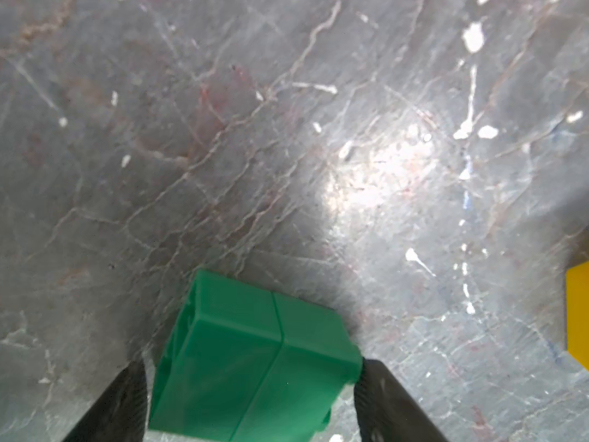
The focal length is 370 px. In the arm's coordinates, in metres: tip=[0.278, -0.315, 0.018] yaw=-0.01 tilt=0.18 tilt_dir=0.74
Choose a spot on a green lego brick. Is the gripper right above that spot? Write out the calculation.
Green lego brick: pixel (251, 365)
Going straight down, the gripper lands at: (253, 387)
Error right in the image ≈ -0.002 m
Error up in the image ≈ 0.020 m
Image right, in the arm's axes = (cos(yaw), sin(yaw)) = (cos(-0.01), sin(-0.01)) = (1.000, -0.010)
Image up, in the arm's axes = (-sin(yaw), cos(yaw)) = (0.010, 1.000)
Move = error right × image right + error up × image up = -0.002 × (1.000, -0.010) + 0.020 × (0.010, 1.000) = (-0.002, 0.020) m
Target = tip + move = (0.278, -0.315) + (-0.002, 0.020) = (0.276, -0.295) m
Distance to move = √((-0.002)² + 0.020²) = 0.02010 m
Lined up (within 0.02 m)? 0.02010 ≥ 0.02, so no
